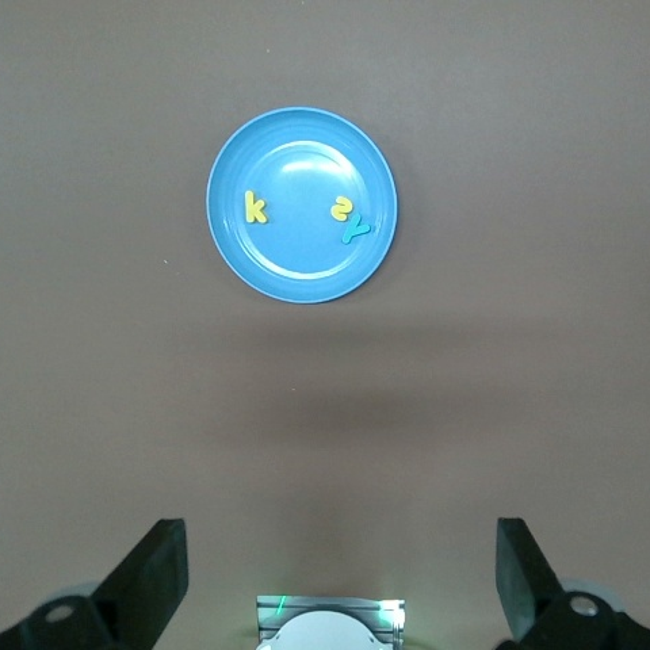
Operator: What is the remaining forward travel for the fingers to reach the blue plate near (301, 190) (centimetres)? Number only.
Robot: 41
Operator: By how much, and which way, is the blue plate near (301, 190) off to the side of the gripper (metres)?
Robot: left: 0.07
